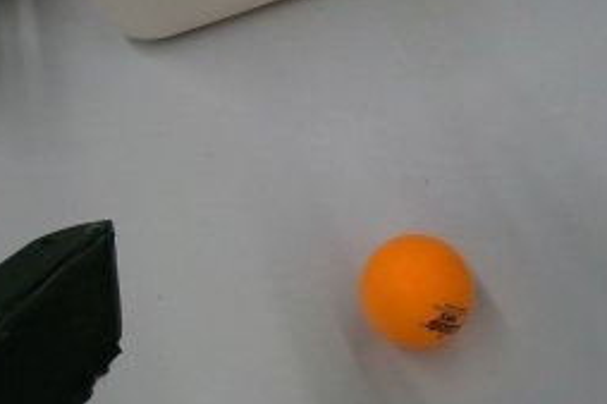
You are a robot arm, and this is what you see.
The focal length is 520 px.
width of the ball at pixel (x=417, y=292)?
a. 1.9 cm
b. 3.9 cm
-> b.
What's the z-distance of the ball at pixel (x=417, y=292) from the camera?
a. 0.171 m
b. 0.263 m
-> a.
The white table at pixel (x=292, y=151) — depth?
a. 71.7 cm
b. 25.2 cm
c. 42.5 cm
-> b.
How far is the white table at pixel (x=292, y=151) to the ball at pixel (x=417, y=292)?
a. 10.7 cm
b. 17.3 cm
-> a.
